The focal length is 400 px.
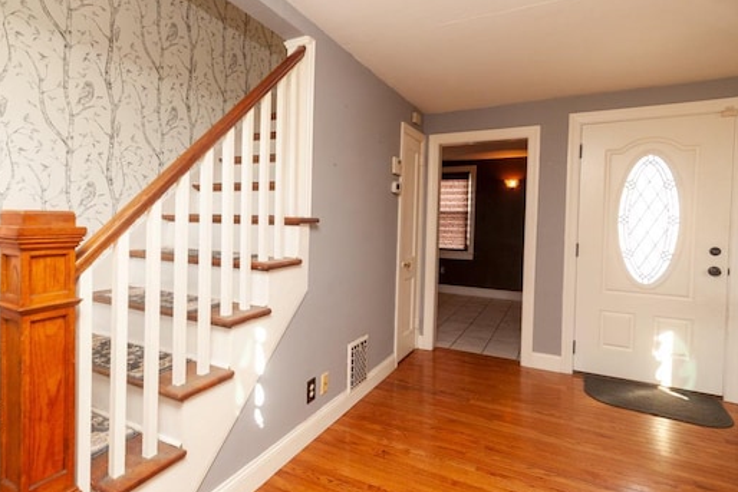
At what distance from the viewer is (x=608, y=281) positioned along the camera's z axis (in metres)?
3.33

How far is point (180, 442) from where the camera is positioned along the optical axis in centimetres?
146

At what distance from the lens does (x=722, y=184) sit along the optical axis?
9.77 feet

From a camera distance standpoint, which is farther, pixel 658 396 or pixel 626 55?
pixel 658 396

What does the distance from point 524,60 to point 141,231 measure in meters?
2.64

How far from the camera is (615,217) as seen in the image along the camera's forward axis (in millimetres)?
3283

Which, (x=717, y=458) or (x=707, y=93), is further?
(x=707, y=93)

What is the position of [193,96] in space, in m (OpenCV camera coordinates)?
(-1.18, -1.00, 2.62)

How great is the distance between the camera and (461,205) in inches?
276

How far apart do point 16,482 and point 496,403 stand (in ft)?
8.52

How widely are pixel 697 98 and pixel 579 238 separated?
1257 mm

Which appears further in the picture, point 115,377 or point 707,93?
point 707,93

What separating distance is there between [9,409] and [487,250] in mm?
6518

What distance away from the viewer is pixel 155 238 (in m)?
1.29

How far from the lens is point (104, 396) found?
5.33 ft

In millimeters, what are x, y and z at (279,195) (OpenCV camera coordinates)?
(-452, -253, 1989)

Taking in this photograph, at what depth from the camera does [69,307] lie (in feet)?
3.41

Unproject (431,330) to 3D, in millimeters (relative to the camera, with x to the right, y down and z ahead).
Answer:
(593, 813, 3977)

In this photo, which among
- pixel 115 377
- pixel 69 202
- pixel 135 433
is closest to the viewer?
pixel 115 377

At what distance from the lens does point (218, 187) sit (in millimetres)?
2418

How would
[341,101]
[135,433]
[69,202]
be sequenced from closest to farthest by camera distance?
[135,433] → [69,202] → [341,101]

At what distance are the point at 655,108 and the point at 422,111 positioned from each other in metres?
1.78

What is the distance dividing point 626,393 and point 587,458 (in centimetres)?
109
